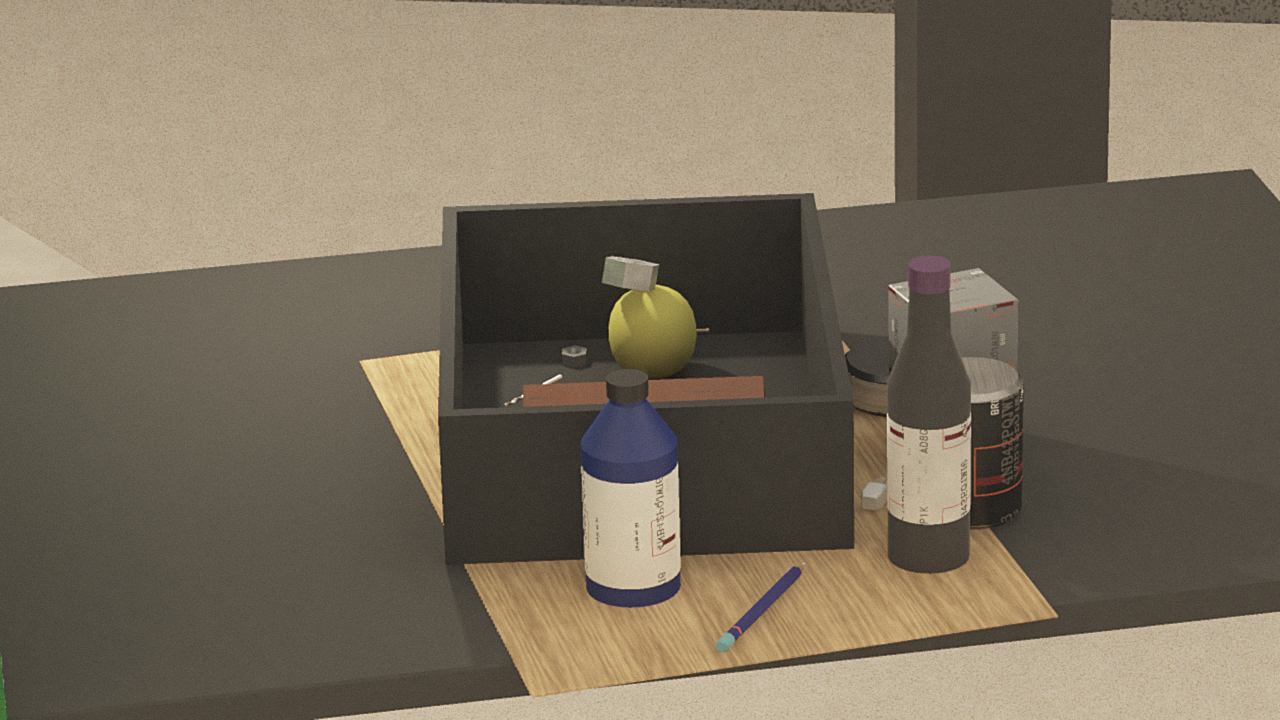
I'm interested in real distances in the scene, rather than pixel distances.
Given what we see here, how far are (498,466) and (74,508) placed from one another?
0.355 m

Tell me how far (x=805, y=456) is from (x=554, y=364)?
15.46 inches

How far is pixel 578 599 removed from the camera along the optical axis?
2.995 metres

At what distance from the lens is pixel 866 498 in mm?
3107

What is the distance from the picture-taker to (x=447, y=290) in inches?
126.34

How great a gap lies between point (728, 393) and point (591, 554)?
205 mm

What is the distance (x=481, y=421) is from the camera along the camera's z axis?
3003 mm

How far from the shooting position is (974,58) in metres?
4.448

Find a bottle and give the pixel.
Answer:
[928,432]

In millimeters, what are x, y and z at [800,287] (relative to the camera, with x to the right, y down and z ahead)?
(131, -59, 3393)

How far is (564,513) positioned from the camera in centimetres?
303.6

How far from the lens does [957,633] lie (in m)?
2.969

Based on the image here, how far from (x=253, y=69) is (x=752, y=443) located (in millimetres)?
3442

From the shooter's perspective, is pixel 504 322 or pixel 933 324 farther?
pixel 504 322

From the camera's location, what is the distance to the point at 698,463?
3.023m

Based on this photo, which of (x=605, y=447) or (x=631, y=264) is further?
(x=631, y=264)

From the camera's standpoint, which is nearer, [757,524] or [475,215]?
[757,524]

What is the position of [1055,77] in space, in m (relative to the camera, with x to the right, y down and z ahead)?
(0.446, -0.303, 4.475)
